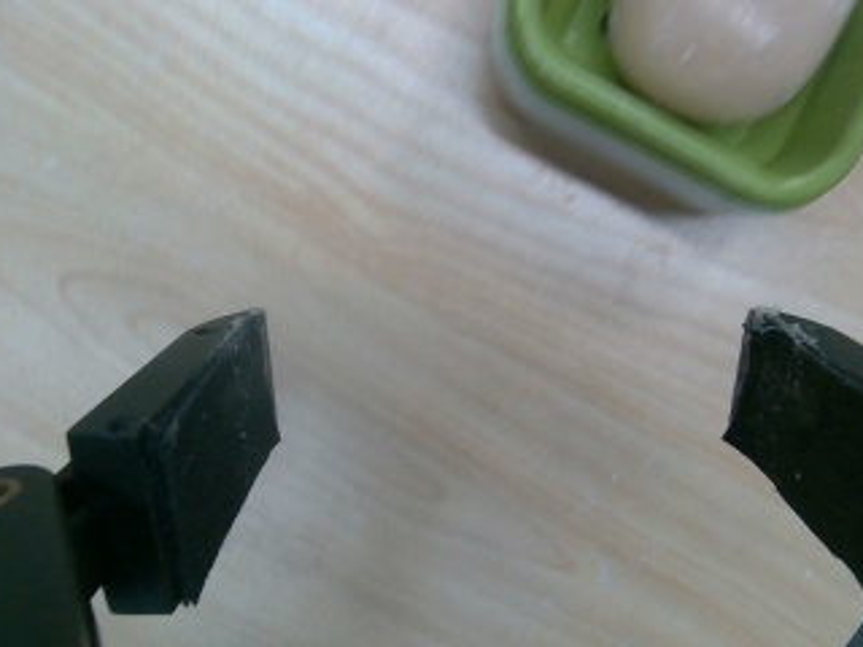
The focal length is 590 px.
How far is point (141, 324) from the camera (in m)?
0.168
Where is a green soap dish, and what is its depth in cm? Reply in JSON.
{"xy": [546, 44], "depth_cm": 12.4}
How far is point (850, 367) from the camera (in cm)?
7.4
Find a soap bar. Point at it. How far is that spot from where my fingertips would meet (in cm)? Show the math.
Where the fingertips would meet: at (517, 357), depth ≈ 11.2 cm
Soap bar: at (721, 57), depth ≈ 13.3 cm
Ahead = object depth − fingertip depth = 13.3 − 11.2 = 2.1 cm
Right of the fingertips ≈ 4.8 cm
Down from the fingertips ≈ -6.7 cm
Distance = √(ahead² + right² + down²) = √(2.1² + 4.8² + (-6.7)²) = 8.5 cm
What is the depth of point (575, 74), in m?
0.125
